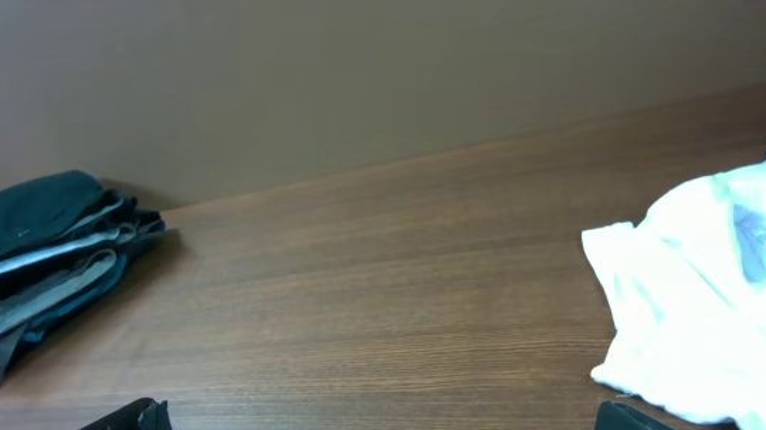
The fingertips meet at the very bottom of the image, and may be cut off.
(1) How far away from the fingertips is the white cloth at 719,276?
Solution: 276 mm
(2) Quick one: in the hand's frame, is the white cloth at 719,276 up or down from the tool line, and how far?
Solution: 56 mm down
